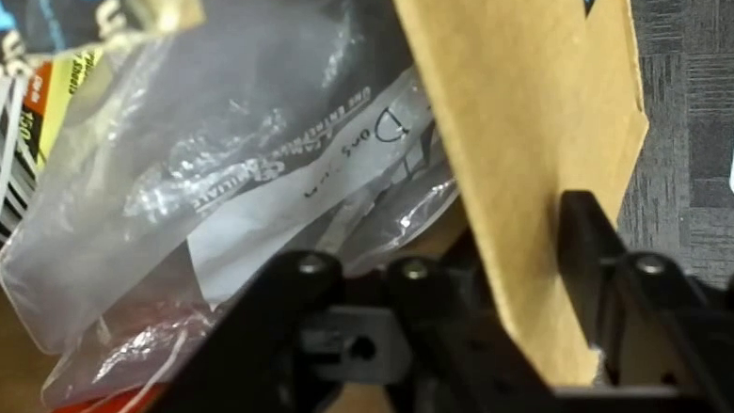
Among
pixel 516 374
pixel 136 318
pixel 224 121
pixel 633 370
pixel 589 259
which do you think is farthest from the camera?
pixel 136 318

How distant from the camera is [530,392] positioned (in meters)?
0.087

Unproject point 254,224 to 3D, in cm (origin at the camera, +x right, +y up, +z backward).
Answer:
(-3.5, -0.5, -22.1)

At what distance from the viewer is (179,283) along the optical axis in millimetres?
233

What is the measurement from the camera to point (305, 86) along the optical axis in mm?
204

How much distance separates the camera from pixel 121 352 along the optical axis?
24.7 cm

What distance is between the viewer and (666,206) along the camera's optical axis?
1397 millimetres

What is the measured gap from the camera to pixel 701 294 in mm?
121

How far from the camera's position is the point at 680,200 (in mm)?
1376

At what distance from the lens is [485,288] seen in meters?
0.121

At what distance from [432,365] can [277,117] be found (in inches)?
4.79

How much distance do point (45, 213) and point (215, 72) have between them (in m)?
0.069

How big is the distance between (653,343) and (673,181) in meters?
1.384

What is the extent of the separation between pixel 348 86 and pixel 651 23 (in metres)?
1.180

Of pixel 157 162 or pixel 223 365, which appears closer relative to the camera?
pixel 223 365

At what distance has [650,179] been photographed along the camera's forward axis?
4.536 feet

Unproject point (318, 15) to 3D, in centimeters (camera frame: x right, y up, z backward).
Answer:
(-1.4, 5.5, -19.7)

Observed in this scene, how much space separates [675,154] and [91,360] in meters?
1.299

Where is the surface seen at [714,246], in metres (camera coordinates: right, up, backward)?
(0.718, -0.084, -1.392)

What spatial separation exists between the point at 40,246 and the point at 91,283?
0.020 m

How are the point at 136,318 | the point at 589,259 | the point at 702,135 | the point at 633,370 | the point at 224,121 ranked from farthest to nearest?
the point at 702,135 > the point at 136,318 > the point at 224,121 > the point at 589,259 > the point at 633,370

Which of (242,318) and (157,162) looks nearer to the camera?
(242,318)

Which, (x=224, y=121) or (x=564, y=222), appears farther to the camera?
(x=224, y=121)
